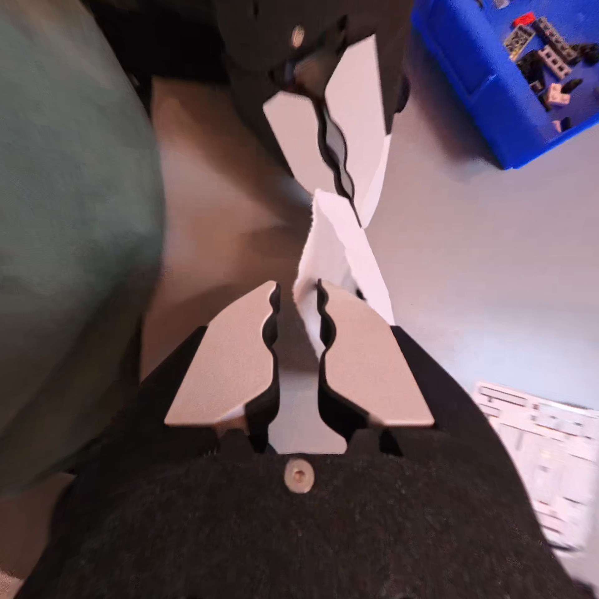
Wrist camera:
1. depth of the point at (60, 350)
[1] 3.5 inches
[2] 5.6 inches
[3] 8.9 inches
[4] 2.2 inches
2
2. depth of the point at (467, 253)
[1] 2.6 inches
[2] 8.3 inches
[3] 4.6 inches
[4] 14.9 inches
2
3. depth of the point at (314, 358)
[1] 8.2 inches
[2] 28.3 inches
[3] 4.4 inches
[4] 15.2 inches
1
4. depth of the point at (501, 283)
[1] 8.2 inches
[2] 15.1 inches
1
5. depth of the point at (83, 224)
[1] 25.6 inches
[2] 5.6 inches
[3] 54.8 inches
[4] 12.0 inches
2
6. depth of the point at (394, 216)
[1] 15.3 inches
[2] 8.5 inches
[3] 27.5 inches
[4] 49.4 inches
2
